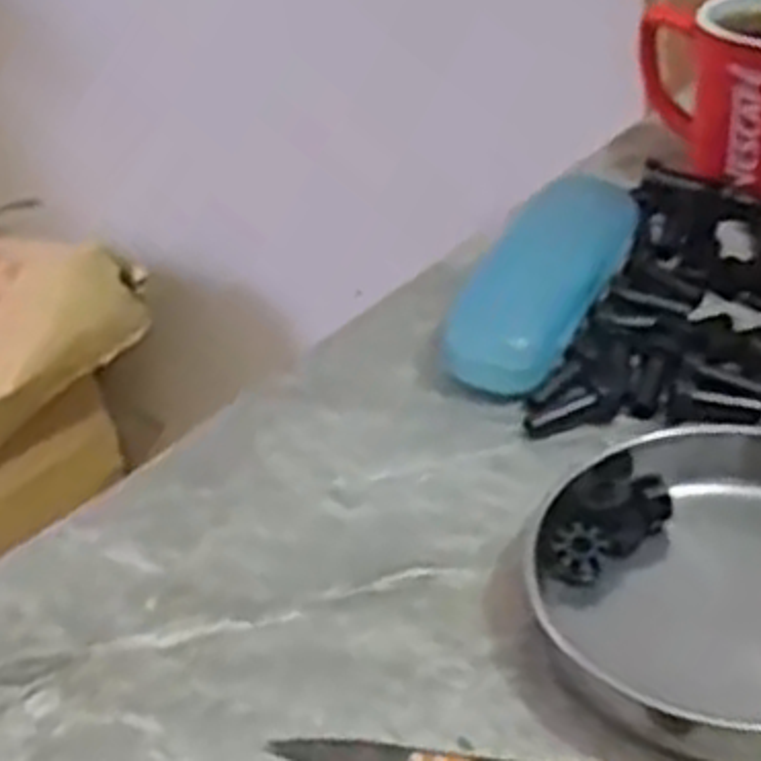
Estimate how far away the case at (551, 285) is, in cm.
62.1
